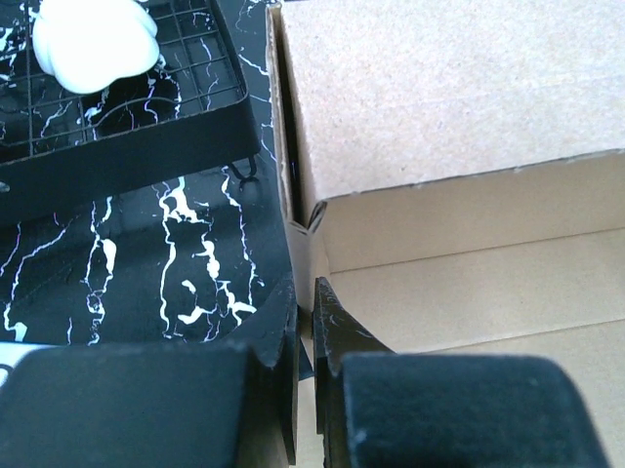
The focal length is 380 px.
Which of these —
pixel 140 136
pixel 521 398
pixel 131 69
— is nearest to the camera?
pixel 521 398

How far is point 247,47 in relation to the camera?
13.89 inches

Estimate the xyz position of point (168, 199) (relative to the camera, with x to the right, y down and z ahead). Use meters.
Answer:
(-0.107, -0.028, 0.280)

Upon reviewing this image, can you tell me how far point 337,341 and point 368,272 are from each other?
0.16 metres

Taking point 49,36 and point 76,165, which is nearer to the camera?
point 76,165

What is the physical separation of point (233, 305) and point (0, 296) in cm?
15.6

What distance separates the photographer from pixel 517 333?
0.23 m

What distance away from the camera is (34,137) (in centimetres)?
30.9

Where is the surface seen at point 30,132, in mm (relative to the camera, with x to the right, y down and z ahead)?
(-217, -81, 289)

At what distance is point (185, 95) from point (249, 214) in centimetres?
13.6

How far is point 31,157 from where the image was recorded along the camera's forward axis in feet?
0.67

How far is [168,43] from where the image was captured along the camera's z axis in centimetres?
35.6

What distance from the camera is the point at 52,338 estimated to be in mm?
236

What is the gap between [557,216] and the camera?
234 mm

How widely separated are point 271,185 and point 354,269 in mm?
91

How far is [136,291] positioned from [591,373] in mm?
283

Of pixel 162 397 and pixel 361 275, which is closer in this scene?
pixel 162 397

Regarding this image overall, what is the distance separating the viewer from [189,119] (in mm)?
217

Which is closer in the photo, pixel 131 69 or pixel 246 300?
pixel 246 300

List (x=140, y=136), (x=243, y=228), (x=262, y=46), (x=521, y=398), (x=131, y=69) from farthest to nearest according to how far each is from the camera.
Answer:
(x=262, y=46)
(x=131, y=69)
(x=243, y=228)
(x=140, y=136)
(x=521, y=398)

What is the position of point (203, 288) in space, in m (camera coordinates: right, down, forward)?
(-0.072, 0.033, 0.249)

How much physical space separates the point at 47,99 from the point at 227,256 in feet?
0.75

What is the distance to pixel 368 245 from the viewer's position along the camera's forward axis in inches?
9.02
